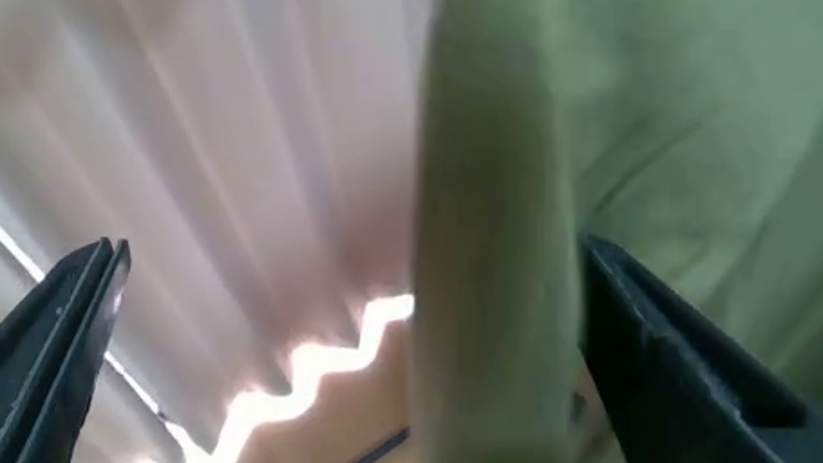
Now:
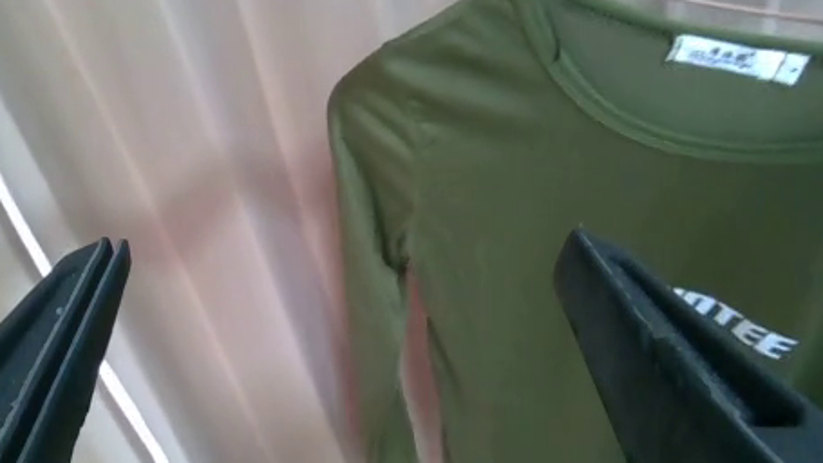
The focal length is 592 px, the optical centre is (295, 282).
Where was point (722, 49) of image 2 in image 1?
out of view
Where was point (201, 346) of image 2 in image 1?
[65, 174]
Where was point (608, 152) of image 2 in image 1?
out of view
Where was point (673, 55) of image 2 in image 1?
out of view
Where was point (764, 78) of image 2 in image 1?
out of view
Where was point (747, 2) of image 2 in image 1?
out of view
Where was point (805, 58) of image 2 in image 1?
out of view
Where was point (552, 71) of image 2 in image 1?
out of view
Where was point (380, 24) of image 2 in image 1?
out of view
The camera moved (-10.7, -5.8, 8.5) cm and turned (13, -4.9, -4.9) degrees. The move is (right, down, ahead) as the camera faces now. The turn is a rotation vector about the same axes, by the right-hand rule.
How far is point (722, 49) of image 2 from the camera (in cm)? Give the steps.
Match in image 1: out of view, so can't triangulate
Estimated depth ~ 29.4 cm
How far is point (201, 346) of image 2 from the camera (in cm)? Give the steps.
Match in image 1: (65, 174)
Lens distortion: small
With the camera's turn undone = (65, 174) rotated by (-13, 4.9, 4.9) degrees = (129, 294)
Shift in x = 129 - 201 = -72 px
Pixels from centre = 129 - 295 = -166 px
Depth = (focal length * move right - pixels from centre * move ahead) / shift = (592 * (-10.7) - (-166) * 8.5) / (-72) = (-6334.4 - (-1411)) / (-72) = -4923.4 / (-72) = 68.4 cm
